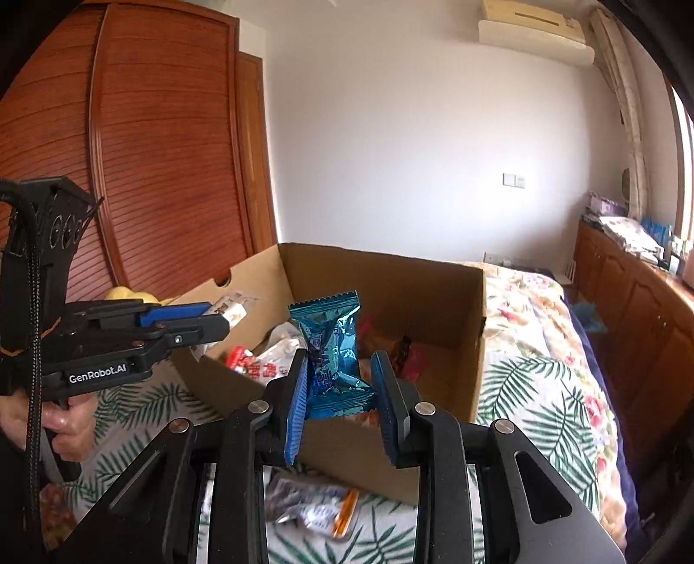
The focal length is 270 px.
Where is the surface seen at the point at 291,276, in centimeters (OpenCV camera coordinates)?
(-7.8, -1.8, 42.5)

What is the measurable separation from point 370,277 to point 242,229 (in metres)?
1.056

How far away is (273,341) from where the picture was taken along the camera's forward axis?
365 mm

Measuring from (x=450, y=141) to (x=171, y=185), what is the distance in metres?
1.690

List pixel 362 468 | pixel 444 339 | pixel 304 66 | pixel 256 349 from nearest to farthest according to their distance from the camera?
1. pixel 362 468
2. pixel 444 339
3. pixel 256 349
4. pixel 304 66

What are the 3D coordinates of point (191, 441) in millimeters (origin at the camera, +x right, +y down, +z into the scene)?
(-44, 45, 60)

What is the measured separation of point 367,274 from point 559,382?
0.311 m

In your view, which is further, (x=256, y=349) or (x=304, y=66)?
(x=304, y=66)

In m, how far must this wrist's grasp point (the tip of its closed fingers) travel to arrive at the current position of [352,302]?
0.030

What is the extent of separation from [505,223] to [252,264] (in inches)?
73.78

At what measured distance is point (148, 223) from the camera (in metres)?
0.755

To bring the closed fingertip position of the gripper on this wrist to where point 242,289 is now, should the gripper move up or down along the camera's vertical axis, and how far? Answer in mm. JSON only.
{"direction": "up", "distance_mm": 34}

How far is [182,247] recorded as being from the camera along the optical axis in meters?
0.921

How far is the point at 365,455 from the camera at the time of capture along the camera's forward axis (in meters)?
0.141

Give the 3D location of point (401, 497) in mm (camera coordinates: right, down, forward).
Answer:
(50, 169, 162)

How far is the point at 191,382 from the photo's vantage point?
25.3 centimetres

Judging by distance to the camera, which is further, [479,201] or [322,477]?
[479,201]

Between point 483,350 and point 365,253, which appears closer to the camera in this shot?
point 483,350

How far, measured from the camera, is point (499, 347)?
68.7 cm

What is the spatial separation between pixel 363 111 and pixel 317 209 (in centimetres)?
89.9

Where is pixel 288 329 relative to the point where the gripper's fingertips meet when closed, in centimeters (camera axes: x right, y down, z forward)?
(-7.8, 2.5, 26.0)

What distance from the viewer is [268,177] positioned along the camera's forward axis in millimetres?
2086

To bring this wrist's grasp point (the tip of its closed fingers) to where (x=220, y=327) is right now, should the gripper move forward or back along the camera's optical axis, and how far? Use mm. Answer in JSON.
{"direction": "forward", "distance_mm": 35}

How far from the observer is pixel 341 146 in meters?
1.844

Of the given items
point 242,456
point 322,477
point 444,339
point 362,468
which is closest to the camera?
point 242,456

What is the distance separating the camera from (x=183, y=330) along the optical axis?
13.9cm

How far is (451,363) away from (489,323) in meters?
0.605
